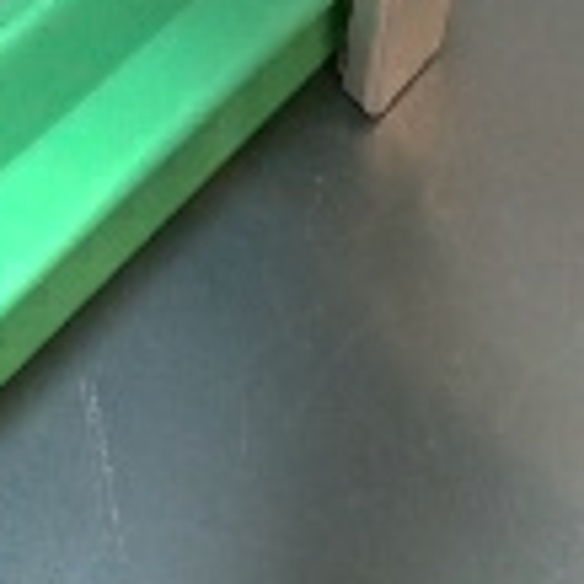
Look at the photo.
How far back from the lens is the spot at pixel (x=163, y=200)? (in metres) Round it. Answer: About 0.13 m.
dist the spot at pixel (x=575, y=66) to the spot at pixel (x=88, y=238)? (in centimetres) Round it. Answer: Best guess: 9 cm.
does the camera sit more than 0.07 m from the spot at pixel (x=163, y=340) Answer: yes
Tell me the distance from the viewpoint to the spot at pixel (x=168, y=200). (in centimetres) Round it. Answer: Estimated at 13 cm.
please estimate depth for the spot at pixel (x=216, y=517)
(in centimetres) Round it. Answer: It's 11 cm away.
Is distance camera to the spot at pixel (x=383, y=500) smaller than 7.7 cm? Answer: no
